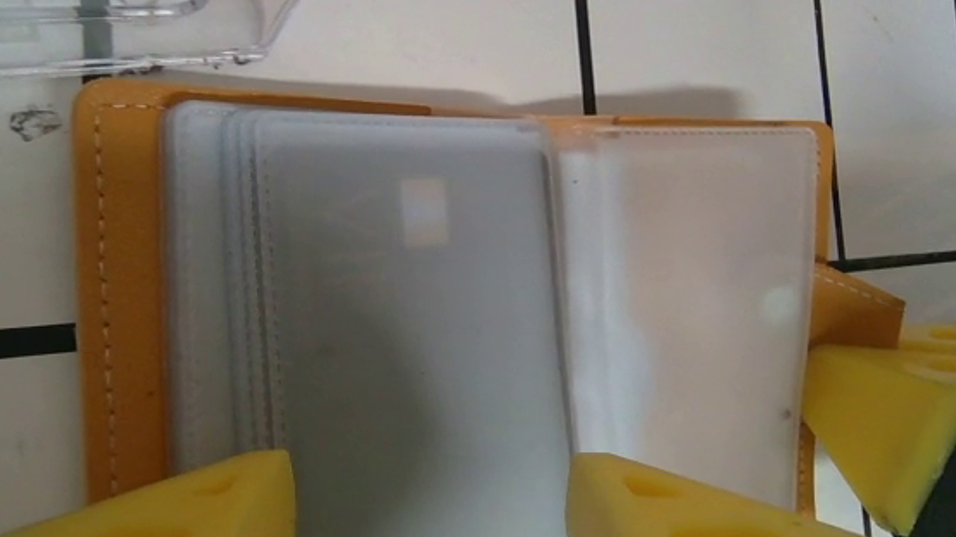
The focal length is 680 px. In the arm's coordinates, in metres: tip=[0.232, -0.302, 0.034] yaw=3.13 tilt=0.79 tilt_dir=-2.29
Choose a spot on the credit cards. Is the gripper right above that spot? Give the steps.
Credit cards: pixel (392, 335)
Spot straight below the gripper: (388, 467)
Offset right in the picture ≈ 0.000 m
Offset up in the picture ≈ 0.020 m
Picture right, in the arm's axes = (cos(yaw), sin(yaw)) = (cos(3.13), sin(3.13)) = (-1.000, 0.012)
Picture up, in the arm's axes = (-sin(yaw), cos(yaw)) = (-0.012, -1.000)
Move = offset right × picture right + offset up × picture up = 0.000 × (-1.000, 0.012) + 0.020 × (-0.012, -1.000) = (0.000, -0.020) m
Target = tip + move = (0.232, -0.302) + (0.000, -0.020) = (0.232, -0.322) m
Distance to move = √(0.000² + (-0.020)²) = 0.02000 m
Lined up (within 0.02 m)? 0.02000 ≥ 0.02, so no
